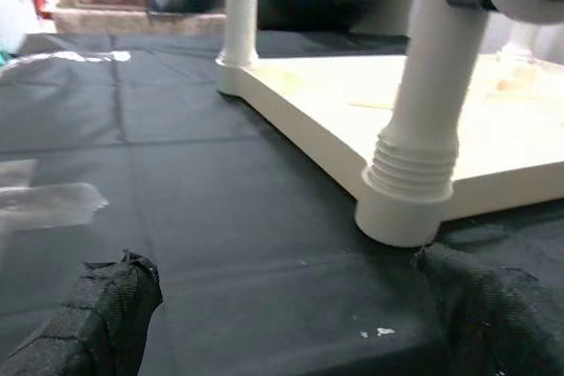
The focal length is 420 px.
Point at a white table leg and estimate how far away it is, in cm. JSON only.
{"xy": [408, 191], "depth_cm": 25.2}
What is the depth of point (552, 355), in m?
0.063
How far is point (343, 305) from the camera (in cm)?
22.2
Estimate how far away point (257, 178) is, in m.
0.340
